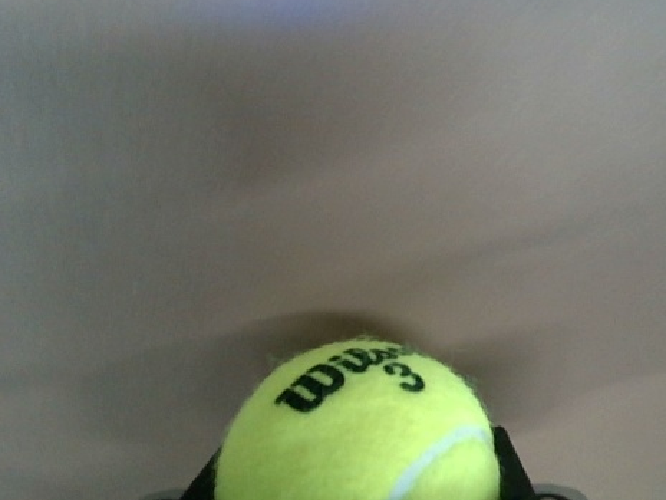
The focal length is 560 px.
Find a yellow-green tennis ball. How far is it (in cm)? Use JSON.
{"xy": [359, 474], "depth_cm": 11.0}
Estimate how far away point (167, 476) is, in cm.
18.1
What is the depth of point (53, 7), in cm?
11.7
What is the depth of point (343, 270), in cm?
15.2
